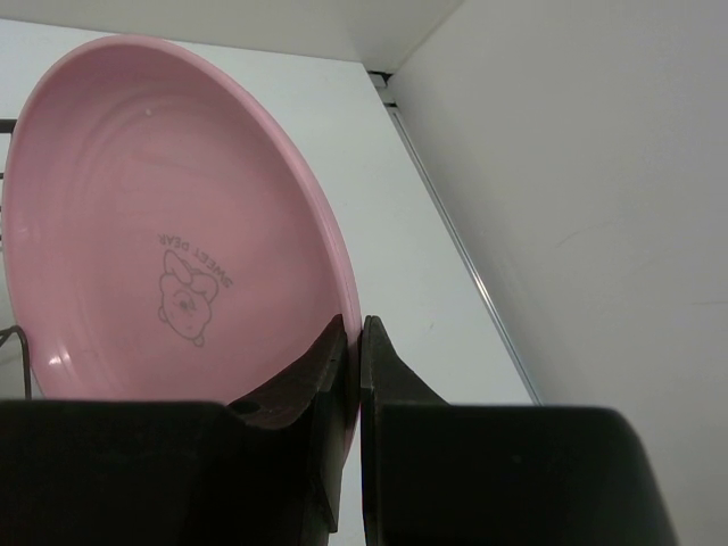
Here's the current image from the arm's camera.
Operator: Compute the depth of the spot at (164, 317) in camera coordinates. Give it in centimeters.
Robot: Its depth is about 19.6 centimeters.
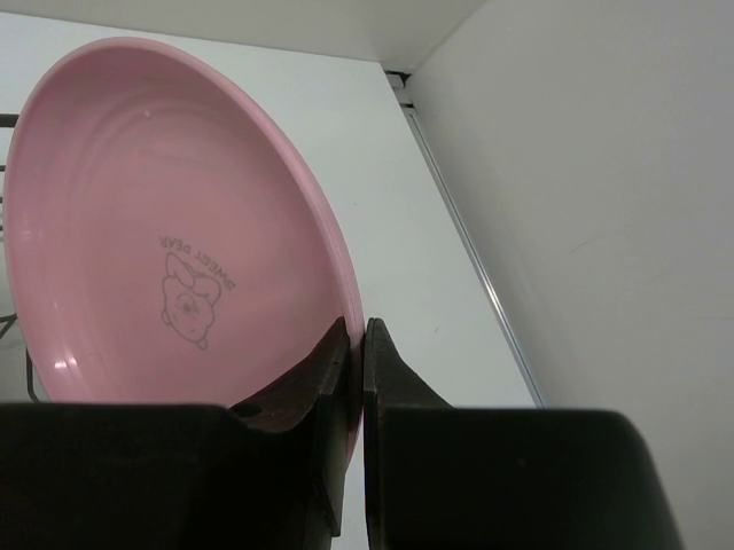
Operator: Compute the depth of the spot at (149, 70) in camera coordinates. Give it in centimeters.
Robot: Its depth is about 15.5 centimeters.
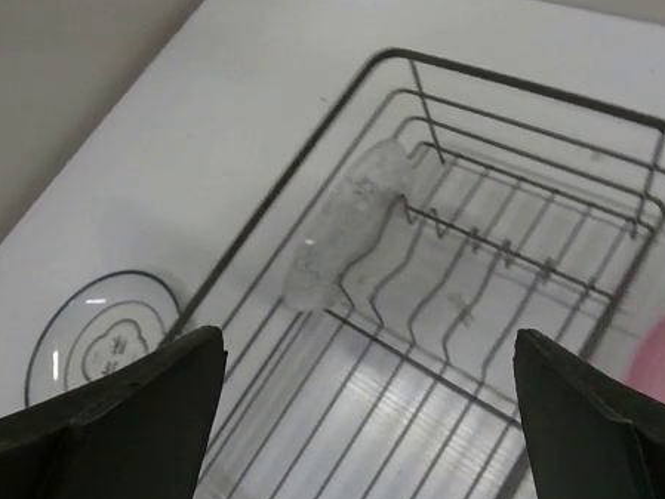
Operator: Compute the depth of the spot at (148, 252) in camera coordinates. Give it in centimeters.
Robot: Its depth is about 62.3 centimeters.
